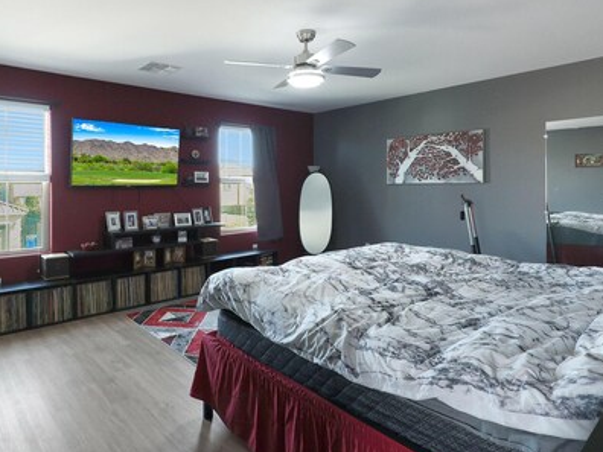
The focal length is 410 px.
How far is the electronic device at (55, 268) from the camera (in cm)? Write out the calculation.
Endpoints: (39, 267), (70, 267)
True size ≈ 31.4 cm
Apparent size = 70 - 39 = 31 px
Distance = focal length × true size / apparent size = 410 × 31.4 / 31 = 415.3 cm
